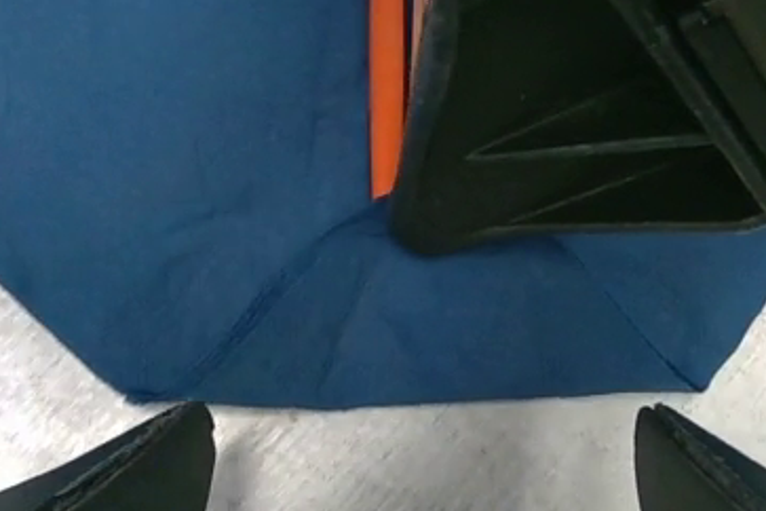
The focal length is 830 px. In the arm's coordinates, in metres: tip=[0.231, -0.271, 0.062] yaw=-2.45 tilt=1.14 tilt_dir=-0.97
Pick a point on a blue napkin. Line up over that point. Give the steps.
Blue napkin: at (123, 106)
Spot straight below the gripper: (395, 446)
Error right in the image ≈ -0.068 m
Error up in the image ≈ 0.078 m
Image right, in the arm's axes = (cos(yaw), sin(yaw)) = (cos(-2.45), sin(-2.45)) = (-0.770, -0.638)
Image up, in the arm's axes = (-sin(yaw), cos(yaw)) = (0.638, -0.770)
Move = error right × image right + error up × image up = -0.068 × (-0.770, -0.638) + 0.078 × (0.638, -0.770) = (0.102, -0.017) m
Goal = tip + move = (0.231, -0.271) + (0.102, -0.017) = (0.333, -0.288) m
Distance to move = √(0.102² + (-0.017)²) = 0.103 m
Already lined up (within 0.02 m)? 0.103 ≥ 0.02, so no
